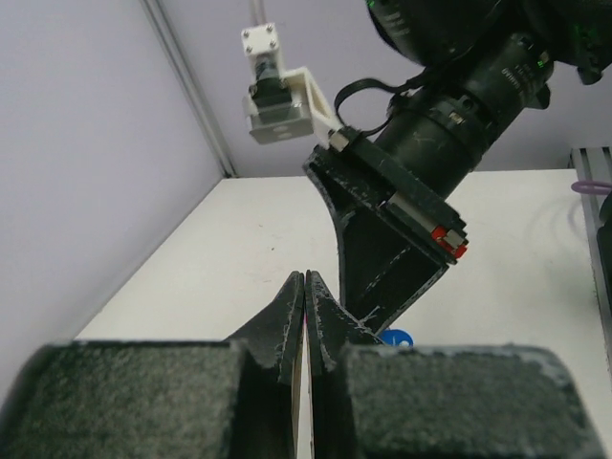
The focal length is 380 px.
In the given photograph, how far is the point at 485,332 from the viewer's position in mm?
411

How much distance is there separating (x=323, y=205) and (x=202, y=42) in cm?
41.2

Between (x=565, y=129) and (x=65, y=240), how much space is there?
0.831 meters

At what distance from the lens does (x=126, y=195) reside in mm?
703

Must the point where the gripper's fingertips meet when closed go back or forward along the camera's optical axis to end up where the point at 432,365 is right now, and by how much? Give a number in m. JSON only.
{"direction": "back", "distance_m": 0.116}

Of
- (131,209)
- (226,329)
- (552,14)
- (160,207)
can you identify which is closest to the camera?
(552,14)

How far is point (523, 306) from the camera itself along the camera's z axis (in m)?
0.422

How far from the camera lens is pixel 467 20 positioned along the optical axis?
0.591ft

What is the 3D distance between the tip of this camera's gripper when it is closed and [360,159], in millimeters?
83

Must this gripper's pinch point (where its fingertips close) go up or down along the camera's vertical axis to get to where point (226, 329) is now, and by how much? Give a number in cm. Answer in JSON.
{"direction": "down", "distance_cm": 11.7}

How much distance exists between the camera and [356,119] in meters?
0.716

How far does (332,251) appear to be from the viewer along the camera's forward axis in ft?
1.922

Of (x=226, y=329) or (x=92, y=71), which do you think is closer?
(x=226, y=329)

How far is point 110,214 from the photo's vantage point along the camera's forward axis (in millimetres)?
675

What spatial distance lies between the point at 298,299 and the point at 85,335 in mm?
617

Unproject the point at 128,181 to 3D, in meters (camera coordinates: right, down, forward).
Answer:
(-0.337, -0.099, 0.706)

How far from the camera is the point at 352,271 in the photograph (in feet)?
0.738

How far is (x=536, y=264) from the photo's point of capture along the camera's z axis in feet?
1.506

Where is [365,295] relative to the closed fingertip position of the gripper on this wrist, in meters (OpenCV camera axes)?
(0.036, 0.020, 0.076)

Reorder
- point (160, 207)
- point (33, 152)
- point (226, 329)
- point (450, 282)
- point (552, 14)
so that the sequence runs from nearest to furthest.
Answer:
point (552, 14)
point (450, 282)
point (226, 329)
point (33, 152)
point (160, 207)

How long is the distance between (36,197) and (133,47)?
33.6cm

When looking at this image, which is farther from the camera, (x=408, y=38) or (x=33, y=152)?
(x=33, y=152)

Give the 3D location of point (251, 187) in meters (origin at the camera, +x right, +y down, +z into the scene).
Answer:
(-0.120, -0.099, 0.817)

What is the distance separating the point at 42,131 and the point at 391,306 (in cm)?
61.1

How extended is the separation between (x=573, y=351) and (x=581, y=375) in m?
0.025

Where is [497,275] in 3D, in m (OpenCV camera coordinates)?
(0.238, 0.053, 0.463)
